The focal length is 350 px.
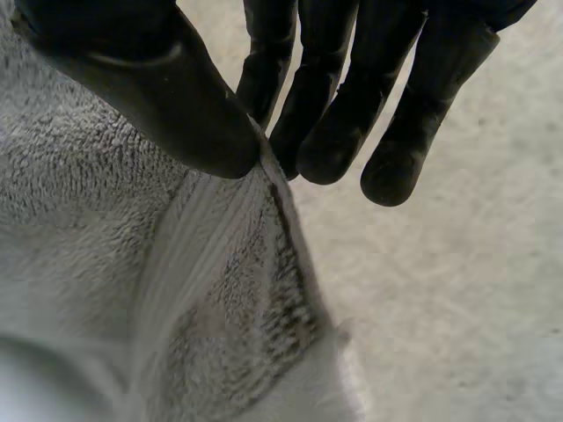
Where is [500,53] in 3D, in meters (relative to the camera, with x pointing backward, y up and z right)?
(-0.599, 0.271, 0.388)

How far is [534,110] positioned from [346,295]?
46.2 cm

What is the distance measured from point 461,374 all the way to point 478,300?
138 millimetres

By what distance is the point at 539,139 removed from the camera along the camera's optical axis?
583 mm

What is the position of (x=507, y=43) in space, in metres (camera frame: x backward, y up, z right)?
(-0.597, 0.287, 0.398)

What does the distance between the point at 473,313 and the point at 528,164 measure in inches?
10.79

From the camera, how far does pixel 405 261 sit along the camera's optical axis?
2.101ft

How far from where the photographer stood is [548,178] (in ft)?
1.90

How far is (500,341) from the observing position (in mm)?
597

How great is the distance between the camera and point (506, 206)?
596 millimetres

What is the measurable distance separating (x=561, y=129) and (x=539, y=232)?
176mm

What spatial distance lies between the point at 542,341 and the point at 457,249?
0.657ft

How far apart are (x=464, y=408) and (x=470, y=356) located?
94mm

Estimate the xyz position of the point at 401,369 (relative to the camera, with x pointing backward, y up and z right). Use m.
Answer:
(-0.642, -0.302, 0.230)

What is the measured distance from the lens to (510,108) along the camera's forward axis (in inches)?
23.41

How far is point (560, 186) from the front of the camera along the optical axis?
57.4cm

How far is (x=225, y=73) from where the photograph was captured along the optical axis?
74.3 cm

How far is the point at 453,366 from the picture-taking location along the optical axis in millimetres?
618
